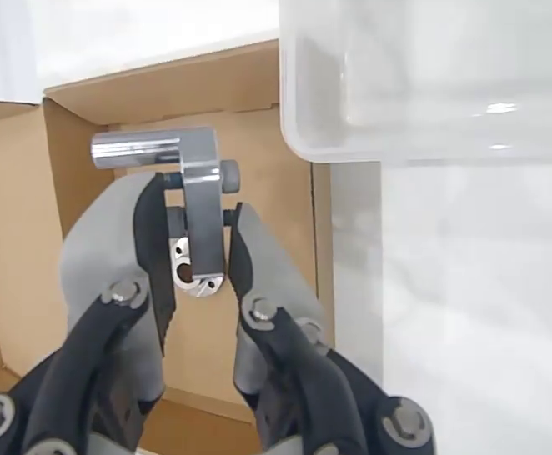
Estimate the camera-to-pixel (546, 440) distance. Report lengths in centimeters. Roughly 29.6 cm.
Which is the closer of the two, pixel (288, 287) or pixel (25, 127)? The nearer one is pixel (288, 287).
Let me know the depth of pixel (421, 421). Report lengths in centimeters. Roughly 8.3 cm from the viewpoint.
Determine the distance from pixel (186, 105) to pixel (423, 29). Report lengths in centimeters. Around 16.0 cm, point to point.
